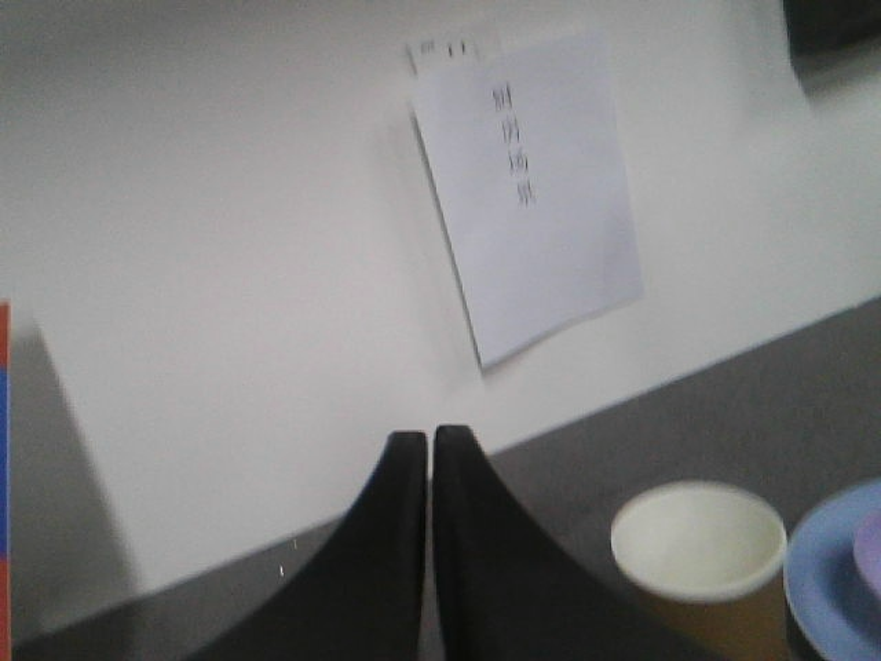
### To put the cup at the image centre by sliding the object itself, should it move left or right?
left

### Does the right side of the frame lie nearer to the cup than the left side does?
yes

